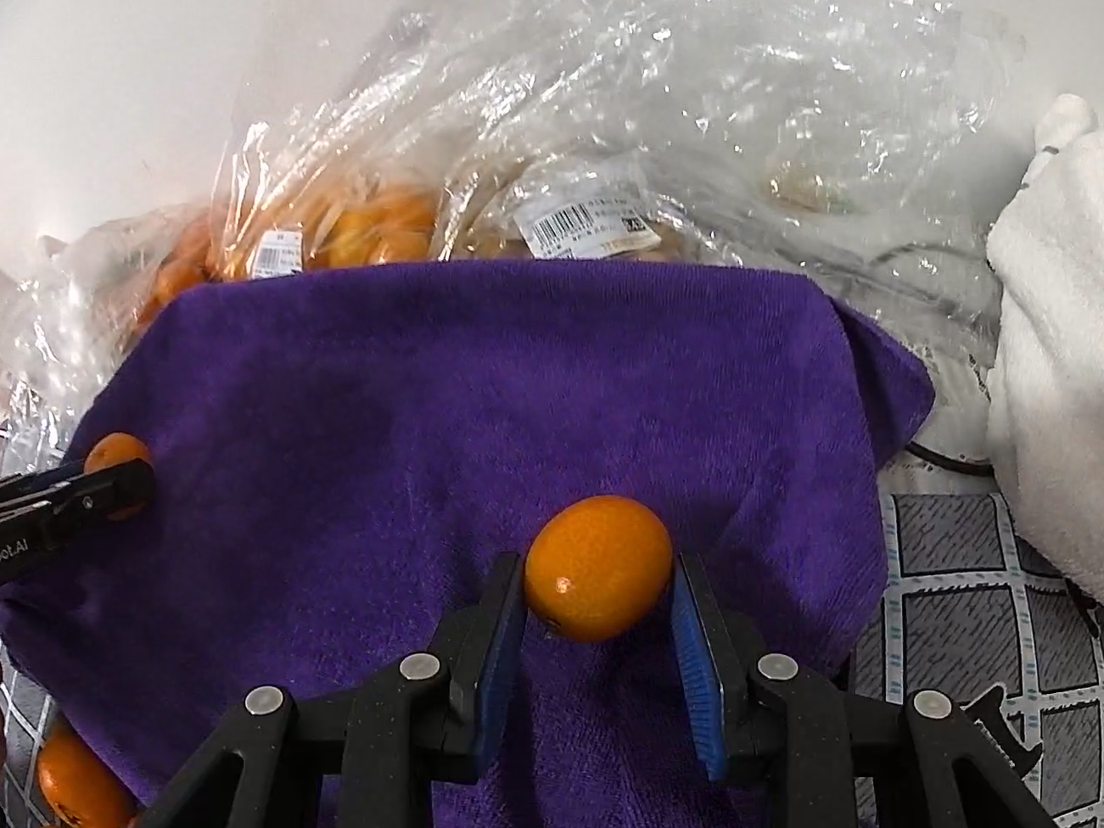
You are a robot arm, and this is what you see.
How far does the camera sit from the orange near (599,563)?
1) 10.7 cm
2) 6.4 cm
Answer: 1)
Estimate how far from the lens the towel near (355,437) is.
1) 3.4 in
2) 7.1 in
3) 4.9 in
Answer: 2)
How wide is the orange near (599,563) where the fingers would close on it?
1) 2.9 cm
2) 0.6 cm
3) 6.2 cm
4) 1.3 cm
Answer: 1)
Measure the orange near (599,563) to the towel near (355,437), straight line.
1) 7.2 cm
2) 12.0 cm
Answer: 2)
